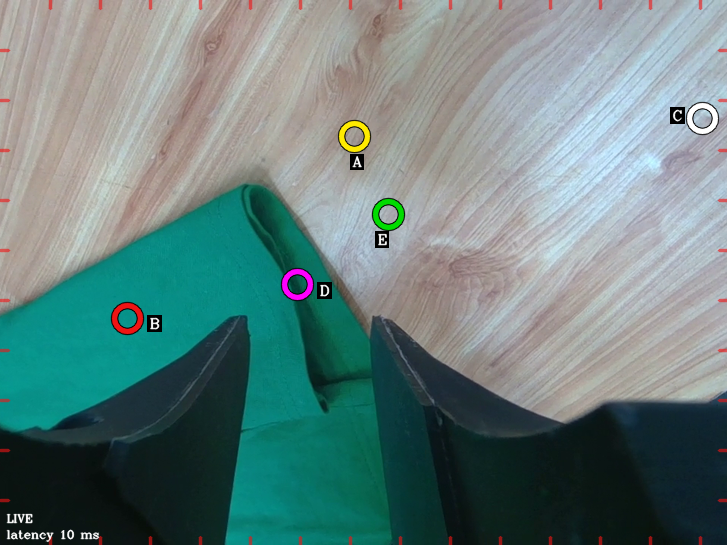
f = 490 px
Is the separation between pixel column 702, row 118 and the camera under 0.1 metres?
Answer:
no
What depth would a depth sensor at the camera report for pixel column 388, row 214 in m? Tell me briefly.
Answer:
Maybe 0.21 metres.
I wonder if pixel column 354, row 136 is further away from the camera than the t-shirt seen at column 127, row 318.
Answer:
no
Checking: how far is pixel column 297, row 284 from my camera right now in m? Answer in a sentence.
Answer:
Pixel column 297, row 284 sits about 0.23 metres away.
